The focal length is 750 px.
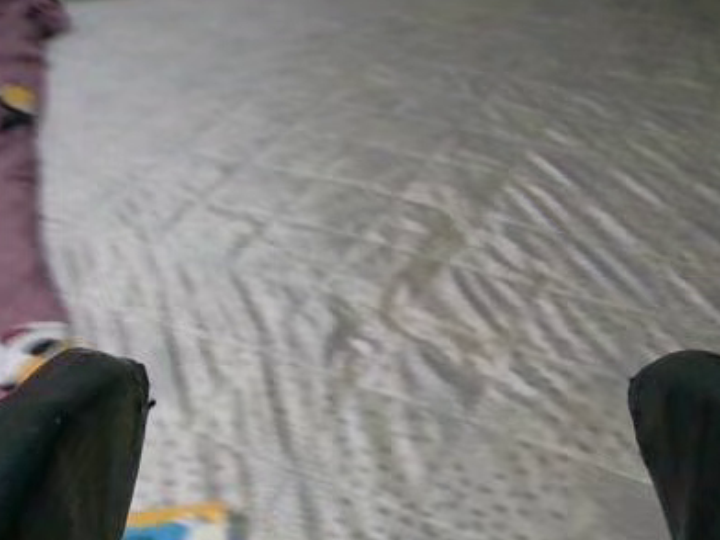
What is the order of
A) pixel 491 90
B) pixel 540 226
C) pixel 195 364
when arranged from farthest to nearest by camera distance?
1. pixel 491 90
2. pixel 540 226
3. pixel 195 364

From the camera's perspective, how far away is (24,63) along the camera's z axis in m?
1.048

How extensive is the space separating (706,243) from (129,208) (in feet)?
1.969

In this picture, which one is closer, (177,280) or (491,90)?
(177,280)

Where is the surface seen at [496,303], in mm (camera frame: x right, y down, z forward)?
(124, 32, 689)

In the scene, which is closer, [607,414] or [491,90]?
[607,414]

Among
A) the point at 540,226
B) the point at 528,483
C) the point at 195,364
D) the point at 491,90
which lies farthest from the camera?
the point at 491,90

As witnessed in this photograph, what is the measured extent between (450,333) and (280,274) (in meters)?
0.176

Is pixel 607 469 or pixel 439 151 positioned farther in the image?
pixel 439 151

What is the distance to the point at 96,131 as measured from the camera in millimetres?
945

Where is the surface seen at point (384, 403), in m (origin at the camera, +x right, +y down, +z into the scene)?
(0.020, 0.106, 0.587)

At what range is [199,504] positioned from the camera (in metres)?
0.510

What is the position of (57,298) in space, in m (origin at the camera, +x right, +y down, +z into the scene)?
(-0.275, 0.026, 0.674)

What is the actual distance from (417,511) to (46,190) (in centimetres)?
57.0

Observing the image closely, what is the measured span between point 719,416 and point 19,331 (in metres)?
0.628

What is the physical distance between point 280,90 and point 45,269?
0.464 m

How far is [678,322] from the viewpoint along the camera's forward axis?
672 millimetres

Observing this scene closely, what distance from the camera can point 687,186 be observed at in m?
0.865

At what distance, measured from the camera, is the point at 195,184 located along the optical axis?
2.781 feet

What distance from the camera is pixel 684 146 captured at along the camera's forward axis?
3.111 feet

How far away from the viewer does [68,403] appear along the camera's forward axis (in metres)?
0.076

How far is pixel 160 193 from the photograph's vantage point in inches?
32.77

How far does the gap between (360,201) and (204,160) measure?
0.202 metres
